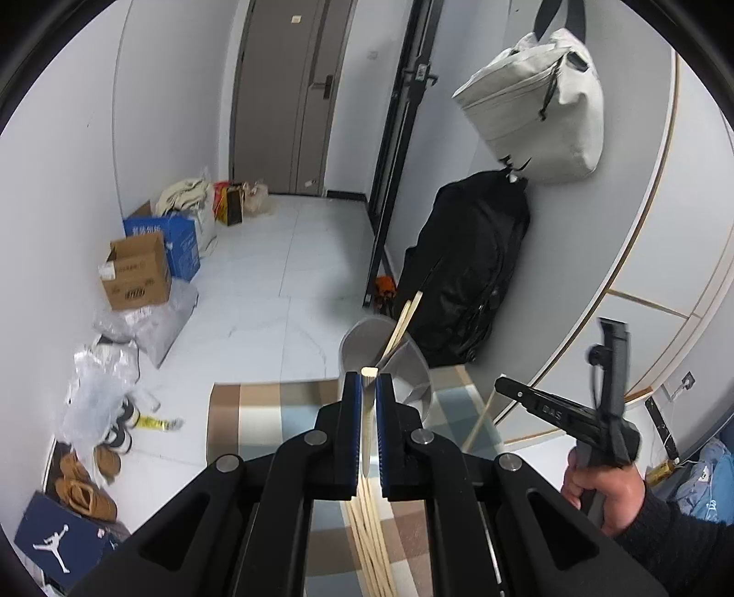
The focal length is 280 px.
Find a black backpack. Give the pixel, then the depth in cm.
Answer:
(464, 276), 47.0 cm

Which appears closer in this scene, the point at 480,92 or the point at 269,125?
the point at 480,92

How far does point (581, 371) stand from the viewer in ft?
1.377

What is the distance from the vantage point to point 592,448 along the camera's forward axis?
161 millimetres

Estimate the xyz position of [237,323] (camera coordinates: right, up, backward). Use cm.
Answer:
(-51.5, -4.2, -104.9)

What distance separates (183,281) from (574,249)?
132.1cm

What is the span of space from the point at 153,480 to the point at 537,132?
3.705 ft

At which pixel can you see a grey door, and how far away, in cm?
(285, 92), 166.1 cm

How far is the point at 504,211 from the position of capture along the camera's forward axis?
42.8 centimetres

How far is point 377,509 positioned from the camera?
0.296m

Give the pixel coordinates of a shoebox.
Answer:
[60,542]

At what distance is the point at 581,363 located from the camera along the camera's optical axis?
0.410 m

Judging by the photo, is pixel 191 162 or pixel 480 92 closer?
pixel 480 92

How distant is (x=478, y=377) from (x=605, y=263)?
0.411m

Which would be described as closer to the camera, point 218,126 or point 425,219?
point 425,219

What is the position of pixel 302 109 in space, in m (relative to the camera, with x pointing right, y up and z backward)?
(-0.508, 1.628, -1.782)

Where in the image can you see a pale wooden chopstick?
(368,441)

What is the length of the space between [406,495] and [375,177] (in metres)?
2.328

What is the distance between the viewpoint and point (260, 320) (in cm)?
108.8

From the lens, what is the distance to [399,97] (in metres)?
1.545

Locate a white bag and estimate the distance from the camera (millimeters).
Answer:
(532, 106), 237 millimeters

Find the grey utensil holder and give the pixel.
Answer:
(413,368)

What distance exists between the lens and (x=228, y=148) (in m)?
1.849
